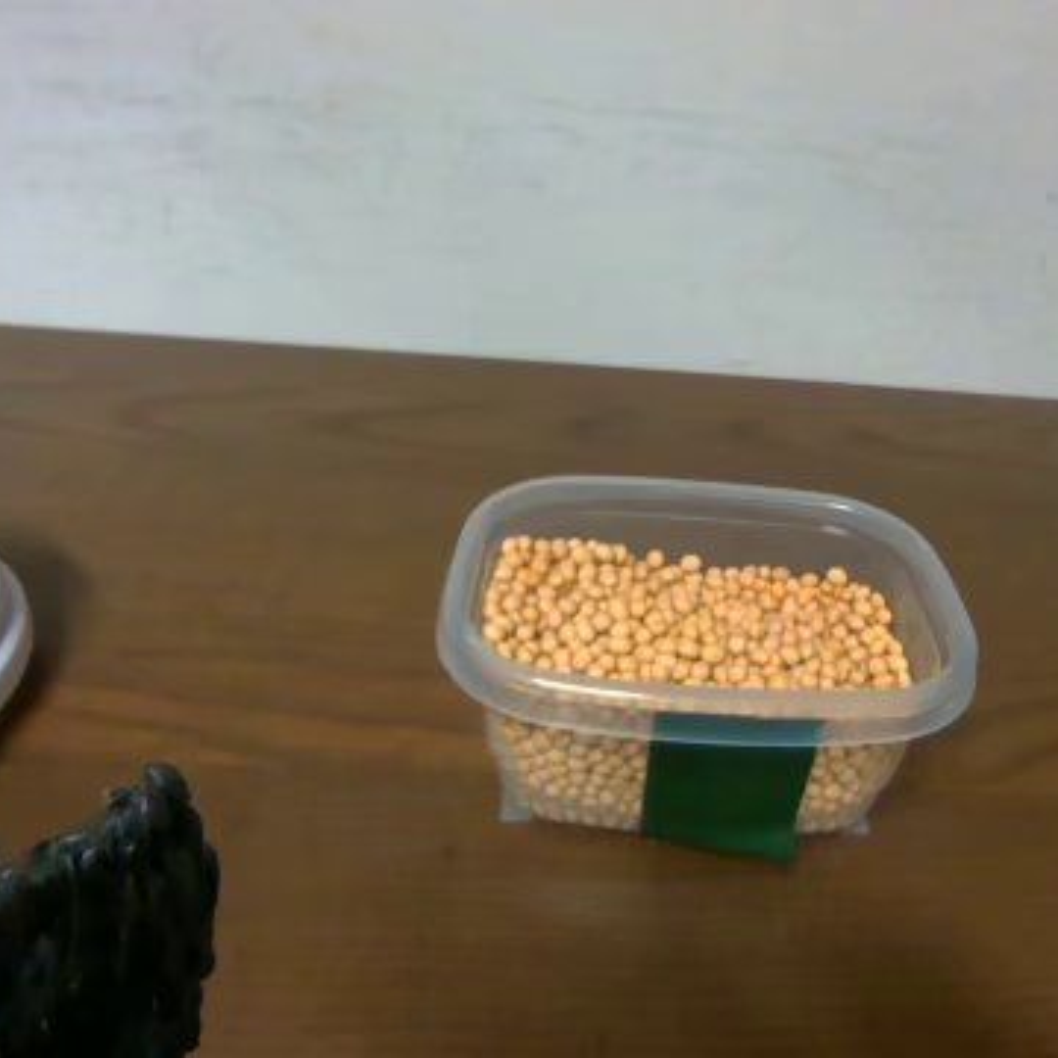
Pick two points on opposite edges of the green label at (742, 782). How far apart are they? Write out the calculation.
Real size ≈ 4.6 cm
Edge pixels: (646, 768), (803, 791)
Size in pixels = √((803 - 646)² + (791 - 768)²) = 159 px
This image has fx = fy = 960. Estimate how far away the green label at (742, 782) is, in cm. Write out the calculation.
Depth = focal length × real size / size in pixels = 960 × 4.6 / 159 = 27.8 cm
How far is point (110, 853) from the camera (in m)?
0.084
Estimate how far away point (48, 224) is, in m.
0.549
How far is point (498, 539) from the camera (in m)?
0.319
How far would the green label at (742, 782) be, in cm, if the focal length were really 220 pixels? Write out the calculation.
Depth = focal length × real size / size in pixels = 220 × 4.6 / 159 = 6.4 cm
